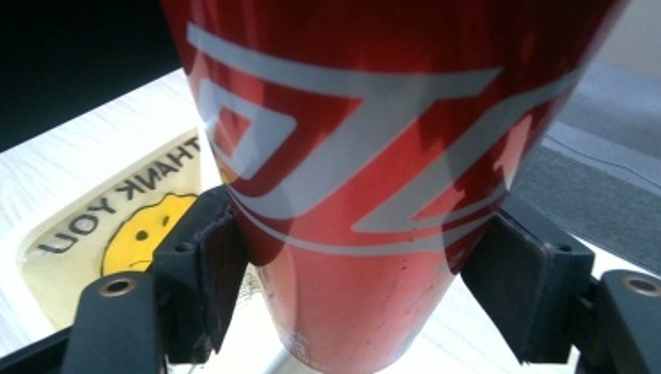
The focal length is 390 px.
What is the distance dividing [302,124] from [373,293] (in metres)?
0.040

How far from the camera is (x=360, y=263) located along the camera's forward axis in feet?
0.218

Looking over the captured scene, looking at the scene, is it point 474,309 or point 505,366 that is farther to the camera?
point 474,309

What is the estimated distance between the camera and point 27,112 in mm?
772

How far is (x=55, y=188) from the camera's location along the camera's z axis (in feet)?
1.347

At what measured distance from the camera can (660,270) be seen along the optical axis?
1110 mm

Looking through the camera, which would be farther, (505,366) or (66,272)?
(505,366)

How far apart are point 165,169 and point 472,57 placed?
25.0cm

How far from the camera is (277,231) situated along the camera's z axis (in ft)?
0.217

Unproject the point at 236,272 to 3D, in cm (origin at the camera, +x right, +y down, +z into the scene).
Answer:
(-2.2, 1.9, 8.8)

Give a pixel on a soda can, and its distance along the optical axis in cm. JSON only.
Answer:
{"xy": [376, 146], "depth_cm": 4.7}

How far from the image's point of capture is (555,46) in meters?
0.041

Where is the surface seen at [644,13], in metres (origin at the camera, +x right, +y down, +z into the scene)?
(0.901, -0.500, 1.127)

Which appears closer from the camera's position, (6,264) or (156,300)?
(156,300)

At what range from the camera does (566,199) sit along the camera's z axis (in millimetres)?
1279

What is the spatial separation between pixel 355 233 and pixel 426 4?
0.115ft

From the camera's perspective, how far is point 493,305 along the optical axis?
8.6 centimetres

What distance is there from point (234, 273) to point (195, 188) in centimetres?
21.3
